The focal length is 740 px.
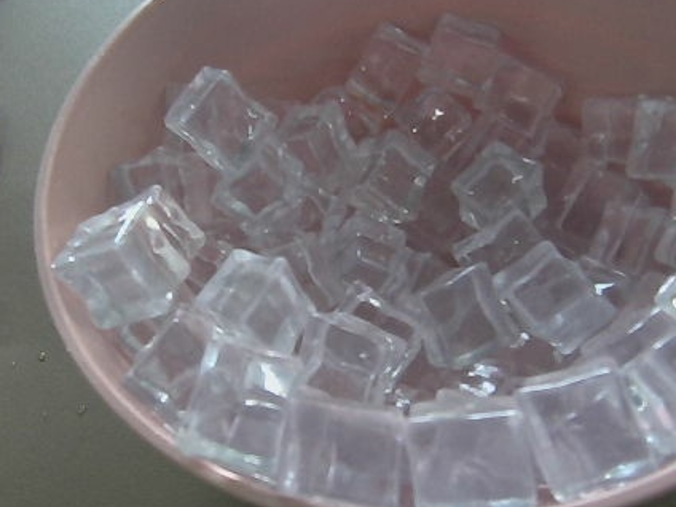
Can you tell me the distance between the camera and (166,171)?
22.3 centimetres

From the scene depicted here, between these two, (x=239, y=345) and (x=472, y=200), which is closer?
(x=239, y=345)

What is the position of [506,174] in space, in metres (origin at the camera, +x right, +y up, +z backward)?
(0.052, 0.024, -0.235)

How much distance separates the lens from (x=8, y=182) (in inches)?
12.85

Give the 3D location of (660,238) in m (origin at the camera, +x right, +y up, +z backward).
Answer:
(0.087, 0.004, -0.206)

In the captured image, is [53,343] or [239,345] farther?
[53,343]

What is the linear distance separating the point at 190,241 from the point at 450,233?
8.5 cm

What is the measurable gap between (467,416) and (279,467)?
39mm

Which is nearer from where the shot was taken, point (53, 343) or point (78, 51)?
point (53, 343)

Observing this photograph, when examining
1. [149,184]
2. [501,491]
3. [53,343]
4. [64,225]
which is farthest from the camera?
[53,343]

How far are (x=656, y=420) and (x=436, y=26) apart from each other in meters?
0.165

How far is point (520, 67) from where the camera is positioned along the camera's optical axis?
0.250 metres

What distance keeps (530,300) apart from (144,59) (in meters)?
0.135

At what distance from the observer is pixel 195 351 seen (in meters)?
0.176

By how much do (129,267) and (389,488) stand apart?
8.0 cm

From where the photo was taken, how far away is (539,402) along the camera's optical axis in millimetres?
148

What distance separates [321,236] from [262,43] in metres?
0.070

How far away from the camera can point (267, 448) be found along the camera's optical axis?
0.149 metres

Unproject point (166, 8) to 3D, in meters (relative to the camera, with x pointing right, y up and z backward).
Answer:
(-0.053, 0.075, -0.228)

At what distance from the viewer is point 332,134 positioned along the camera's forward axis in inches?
9.63

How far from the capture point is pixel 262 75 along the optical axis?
25.3 cm

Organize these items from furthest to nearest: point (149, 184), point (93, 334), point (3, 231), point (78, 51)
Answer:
1. point (78, 51)
2. point (3, 231)
3. point (149, 184)
4. point (93, 334)

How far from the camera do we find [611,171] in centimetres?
23.1
